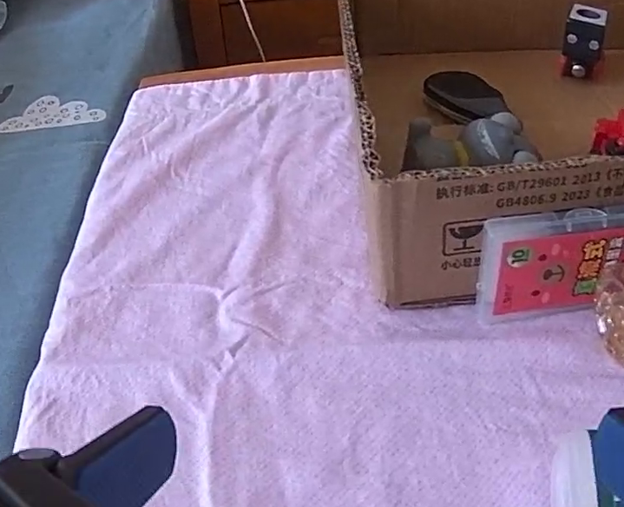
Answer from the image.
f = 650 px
Query: In this image, which is closer: pixel <456, 55> or pixel <540, 401>? Tell me briefly.
Result: Pixel <540, 401>, by the look of it.
Query: How far is pixel <193, 148> to pixel <15, 111>? Tell me briefly.
Result: Somewhere around 37.6 cm.
Query: Pixel <429, 431> and pixel <39, 227>: which of them is farther from the lens? Tell me briefly.
Result: Pixel <39, 227> lies farther out.
Query: Which one is less deep in the scene, pixel <233, 180> or pixel <15, 111>? Tell me briefly.
Result: That would be pixel <233, 180>.
Query: Can you measure pixel <233, 180> to pixel <456, 55>? Tell me briefly.
Result: Straight line: 20.0 cm.
Query: How far is pixel <429, 431> to pixel <540, 401>? Tell me briefly.
Result: Close to 4.9 cm.
Query: What's the range from the camera to pixel <193, 148>? Tell me briefly.
Result: Depth: 41.6 cm.
